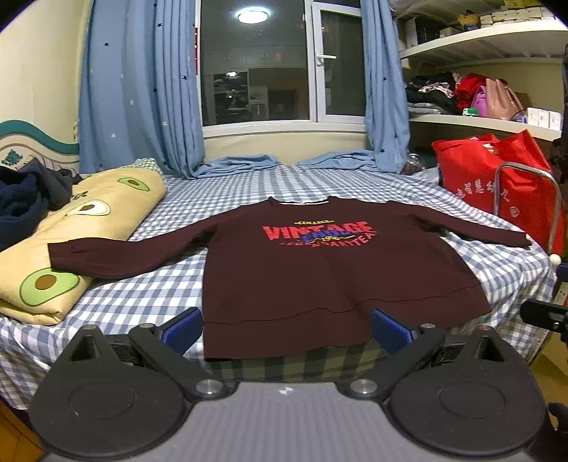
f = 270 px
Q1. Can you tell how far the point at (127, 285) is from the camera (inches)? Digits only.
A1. 17.7

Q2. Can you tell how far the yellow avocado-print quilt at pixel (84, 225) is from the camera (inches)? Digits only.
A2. 19.6

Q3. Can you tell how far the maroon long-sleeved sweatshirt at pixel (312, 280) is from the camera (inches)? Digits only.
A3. 17.2

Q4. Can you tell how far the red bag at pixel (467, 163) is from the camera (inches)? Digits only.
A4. 30.5

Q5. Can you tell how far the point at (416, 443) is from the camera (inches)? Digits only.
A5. 1.5

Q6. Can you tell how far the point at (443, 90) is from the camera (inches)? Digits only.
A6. 43.4

